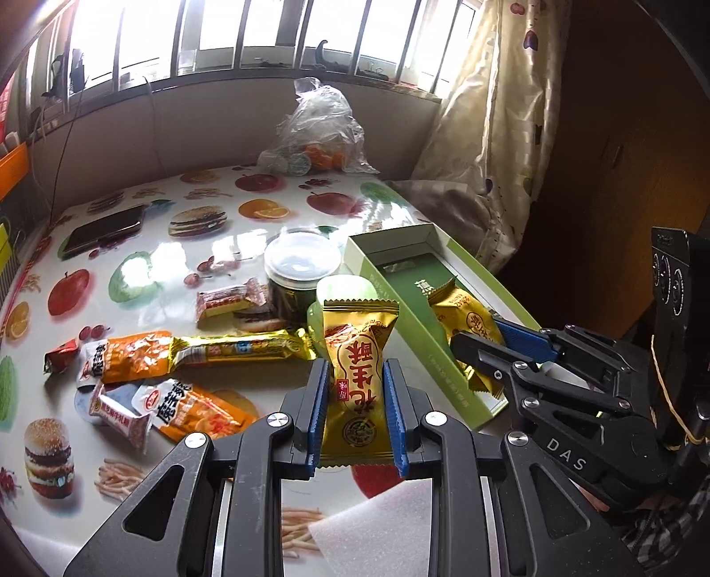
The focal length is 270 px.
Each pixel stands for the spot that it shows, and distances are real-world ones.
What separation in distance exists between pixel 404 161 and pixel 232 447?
33.14 inches

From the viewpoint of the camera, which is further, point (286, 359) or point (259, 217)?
point (259, 217)

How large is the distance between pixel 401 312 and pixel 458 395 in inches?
3.76

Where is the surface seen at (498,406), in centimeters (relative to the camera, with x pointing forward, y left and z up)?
(21.4, -13.5, -10.0)

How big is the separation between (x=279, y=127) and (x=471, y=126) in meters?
0.554

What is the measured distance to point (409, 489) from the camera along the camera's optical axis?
166 millimetres

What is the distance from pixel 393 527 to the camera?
0.143 meters

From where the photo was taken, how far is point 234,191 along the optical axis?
428 millimetres

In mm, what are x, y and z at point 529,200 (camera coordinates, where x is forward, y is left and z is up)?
(597, -482, 266)

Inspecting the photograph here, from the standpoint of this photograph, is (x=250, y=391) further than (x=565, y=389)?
Yes

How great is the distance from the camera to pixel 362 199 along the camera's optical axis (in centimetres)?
47.3

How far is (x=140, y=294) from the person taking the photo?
0.792 ft

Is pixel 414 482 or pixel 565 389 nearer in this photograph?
pixel 565 389

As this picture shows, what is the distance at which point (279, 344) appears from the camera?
0.215 metres

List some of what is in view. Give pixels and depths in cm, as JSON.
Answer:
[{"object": "open green box", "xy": [400, 266], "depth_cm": 34.7}, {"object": "long gold bar", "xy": [240, 349], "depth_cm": 20.6}, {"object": "red-and-white wrapper", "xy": [226, 302], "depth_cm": 24.4}, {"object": "plastic bag", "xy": [315, 133], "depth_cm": 44.9}, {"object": "fruit-print table", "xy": [147, 275], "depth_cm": 26.2}, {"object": "white-lidded jar", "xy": [302, 266], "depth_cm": 23.1}]

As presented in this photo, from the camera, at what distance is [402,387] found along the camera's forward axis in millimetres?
97

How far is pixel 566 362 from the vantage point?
13.3 cm

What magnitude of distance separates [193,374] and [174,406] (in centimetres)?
3.6
